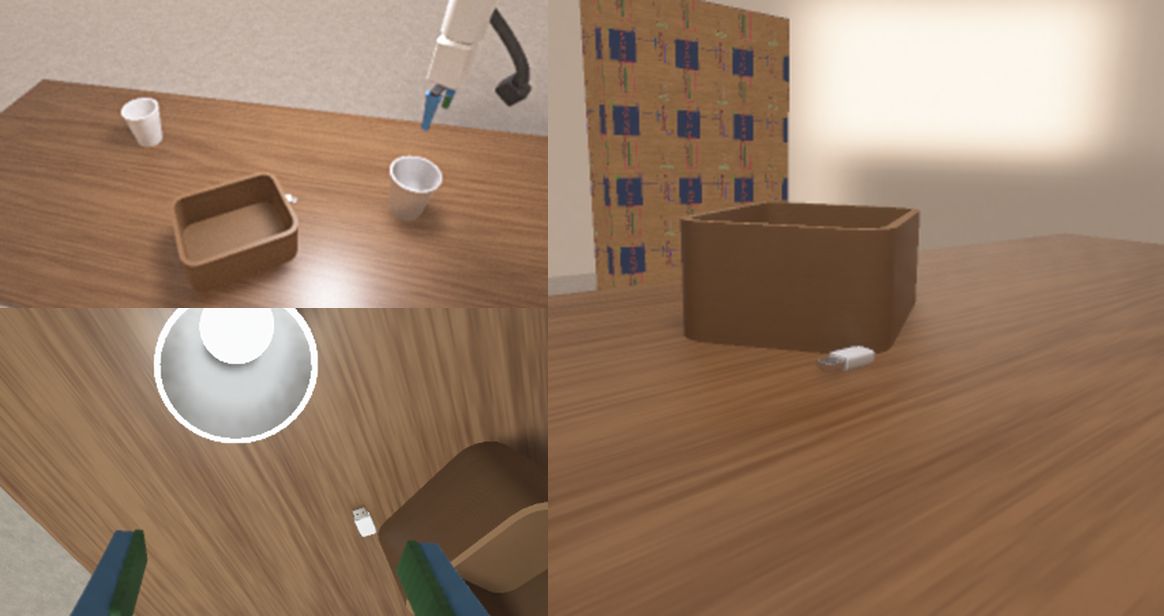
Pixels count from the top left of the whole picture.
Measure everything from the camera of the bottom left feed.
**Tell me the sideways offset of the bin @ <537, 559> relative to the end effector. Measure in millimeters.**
Looks like 308 millimeters to the right.

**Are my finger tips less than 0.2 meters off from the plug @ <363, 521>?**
No

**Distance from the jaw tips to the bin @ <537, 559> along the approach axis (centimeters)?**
Around 22.2 centimeters forward.

